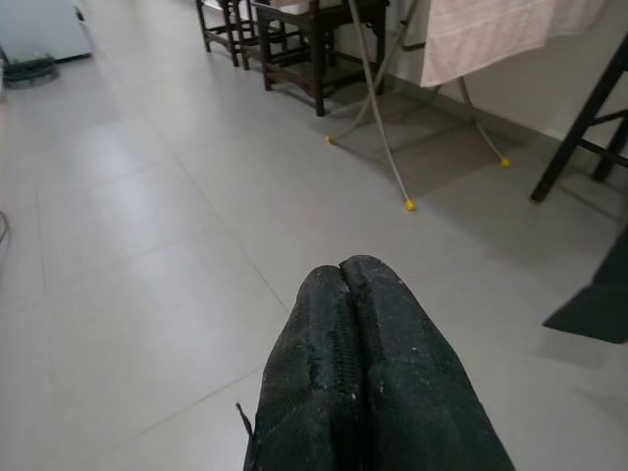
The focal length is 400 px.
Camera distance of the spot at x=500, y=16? Roughly 84.0 centimetres from the viewpoint.
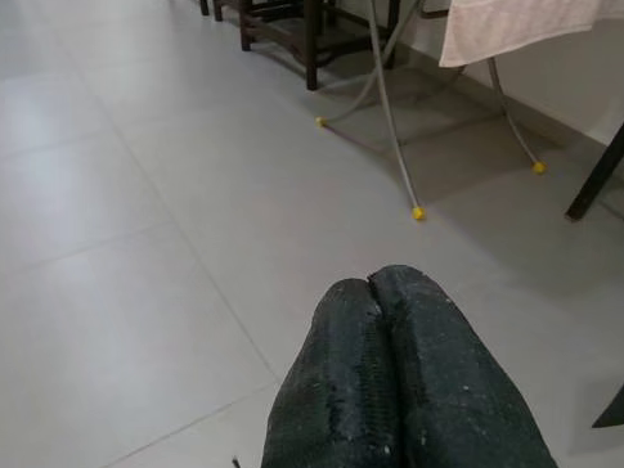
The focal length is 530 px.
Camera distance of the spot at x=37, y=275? Roughly 110.1 centimetres from the viewpoint.
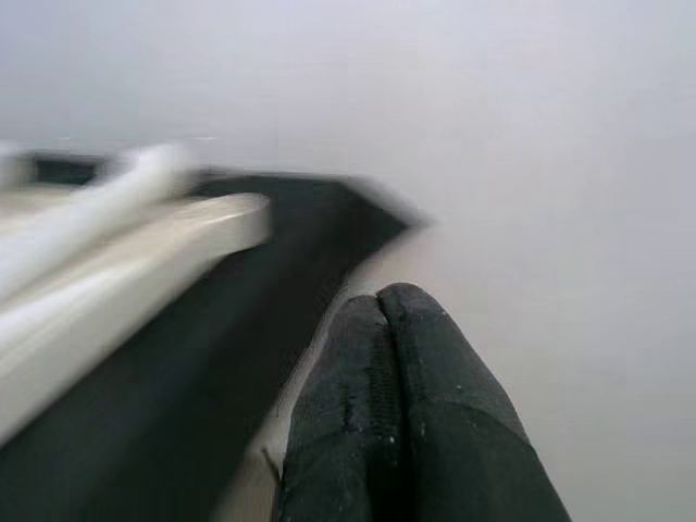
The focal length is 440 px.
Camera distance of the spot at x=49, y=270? Roughly 20.5 centimetres from the viewpoint.
